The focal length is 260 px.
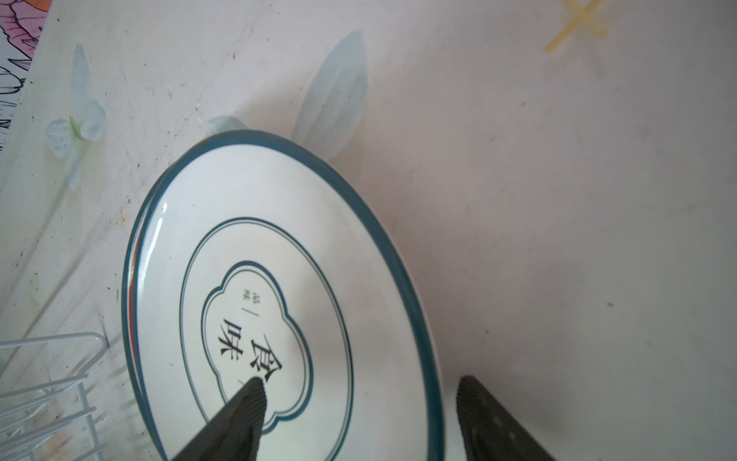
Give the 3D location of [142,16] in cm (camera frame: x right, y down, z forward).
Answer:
(-14.7, -14.4, 17.5)

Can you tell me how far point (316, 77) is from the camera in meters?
0.119

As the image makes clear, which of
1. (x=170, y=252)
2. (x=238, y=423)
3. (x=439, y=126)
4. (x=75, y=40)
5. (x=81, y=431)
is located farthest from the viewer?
(x=81, y=431)

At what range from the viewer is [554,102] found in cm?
8.2

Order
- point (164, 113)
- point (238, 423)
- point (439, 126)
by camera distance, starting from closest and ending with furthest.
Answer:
point (238, 423) < point (439, 126) < point (164, 113)

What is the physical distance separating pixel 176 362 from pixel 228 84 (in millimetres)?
150

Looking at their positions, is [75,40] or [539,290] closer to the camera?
[539,290]

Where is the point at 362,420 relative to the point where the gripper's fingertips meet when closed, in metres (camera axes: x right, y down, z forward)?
(0.002, 0.013, 0.006)

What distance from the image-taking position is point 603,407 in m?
0.080

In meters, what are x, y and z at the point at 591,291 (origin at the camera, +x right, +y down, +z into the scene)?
(0.072, 0.014, 0.080)

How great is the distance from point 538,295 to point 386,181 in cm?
6.6

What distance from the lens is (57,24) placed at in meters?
0.229

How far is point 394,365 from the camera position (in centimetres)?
9.4

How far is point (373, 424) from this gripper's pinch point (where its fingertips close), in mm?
15

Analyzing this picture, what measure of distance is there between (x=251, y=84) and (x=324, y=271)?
10.5 cm

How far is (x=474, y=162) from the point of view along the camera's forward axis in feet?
0.303

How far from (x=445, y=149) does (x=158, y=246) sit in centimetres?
15.8

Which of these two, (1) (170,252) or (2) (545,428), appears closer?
(2) (545,428)

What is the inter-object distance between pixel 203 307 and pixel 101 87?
0.656 ft

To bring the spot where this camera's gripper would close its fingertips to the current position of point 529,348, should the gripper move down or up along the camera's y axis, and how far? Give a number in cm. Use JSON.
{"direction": "up", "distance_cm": 1.7}

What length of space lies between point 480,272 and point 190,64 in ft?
0.637

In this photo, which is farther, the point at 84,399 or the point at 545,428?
the point at 84,399

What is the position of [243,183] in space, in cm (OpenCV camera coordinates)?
(-5.2, -2.5, 11.4)

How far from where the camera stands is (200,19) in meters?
0.150

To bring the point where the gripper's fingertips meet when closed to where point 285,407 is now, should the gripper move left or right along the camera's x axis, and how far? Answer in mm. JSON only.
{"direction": "left", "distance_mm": 33}

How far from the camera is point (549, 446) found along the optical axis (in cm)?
8.7

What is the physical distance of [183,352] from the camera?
14.6cm
